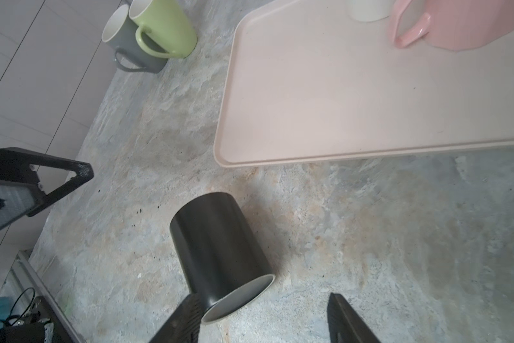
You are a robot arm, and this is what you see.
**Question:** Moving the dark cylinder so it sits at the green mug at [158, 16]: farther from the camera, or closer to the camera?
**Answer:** farther

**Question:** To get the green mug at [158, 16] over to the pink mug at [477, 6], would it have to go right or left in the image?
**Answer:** right

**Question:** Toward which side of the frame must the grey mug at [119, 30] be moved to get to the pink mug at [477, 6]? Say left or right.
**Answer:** right

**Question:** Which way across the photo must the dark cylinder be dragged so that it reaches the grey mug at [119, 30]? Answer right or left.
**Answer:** left

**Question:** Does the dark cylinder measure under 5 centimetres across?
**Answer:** No

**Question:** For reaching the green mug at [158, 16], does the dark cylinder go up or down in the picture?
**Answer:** up

